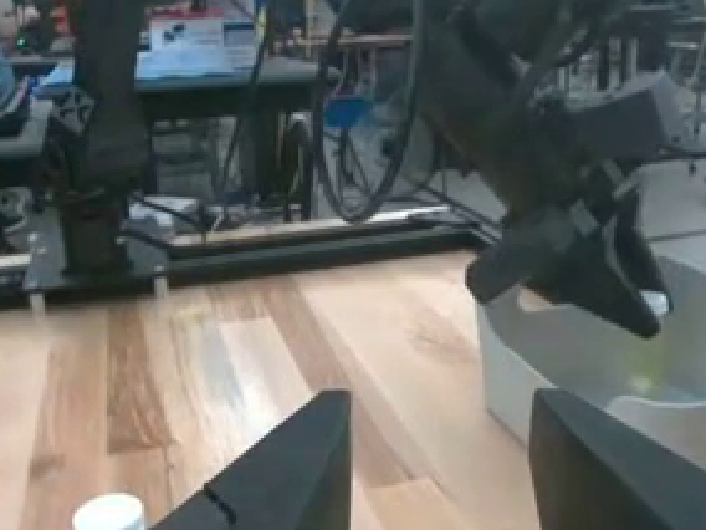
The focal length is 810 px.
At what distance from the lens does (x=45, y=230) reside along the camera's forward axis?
796 millimetres

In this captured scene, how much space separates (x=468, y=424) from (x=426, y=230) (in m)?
0.371

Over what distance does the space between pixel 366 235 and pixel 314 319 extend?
0.199m

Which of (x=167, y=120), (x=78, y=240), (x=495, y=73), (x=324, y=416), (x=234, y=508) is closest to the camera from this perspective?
(x=234, y=508)

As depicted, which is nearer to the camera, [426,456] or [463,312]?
[426,456]

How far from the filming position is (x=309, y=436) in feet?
0.288

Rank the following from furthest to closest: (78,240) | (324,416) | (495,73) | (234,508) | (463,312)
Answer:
1. (78,240)
2. (463,312)
3. (495,73)
4. (324,416)
5. (234,508)

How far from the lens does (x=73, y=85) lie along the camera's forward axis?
672 mm

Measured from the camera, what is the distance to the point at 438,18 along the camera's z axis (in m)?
0.440

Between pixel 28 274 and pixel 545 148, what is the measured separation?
491 millimetres

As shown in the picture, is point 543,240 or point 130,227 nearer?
point 543,240

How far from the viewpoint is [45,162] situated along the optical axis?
2.299 feet

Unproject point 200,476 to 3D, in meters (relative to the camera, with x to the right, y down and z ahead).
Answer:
(-0.085, 0.118, 0.447)

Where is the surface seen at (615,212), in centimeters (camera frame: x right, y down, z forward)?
(15.1, -3.0, 46.3)

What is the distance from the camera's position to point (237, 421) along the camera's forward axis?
50.6cm

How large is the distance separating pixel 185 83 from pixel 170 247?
0.506 m

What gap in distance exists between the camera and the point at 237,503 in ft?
0.234

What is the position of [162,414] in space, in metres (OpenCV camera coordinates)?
(-0.122, 0.096, 0.518)

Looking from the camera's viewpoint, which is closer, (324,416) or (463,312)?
(324,416)

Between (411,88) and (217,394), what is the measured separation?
0.242 m

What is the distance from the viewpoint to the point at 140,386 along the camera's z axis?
55.8cm

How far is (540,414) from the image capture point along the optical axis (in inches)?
3.95

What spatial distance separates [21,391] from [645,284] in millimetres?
419
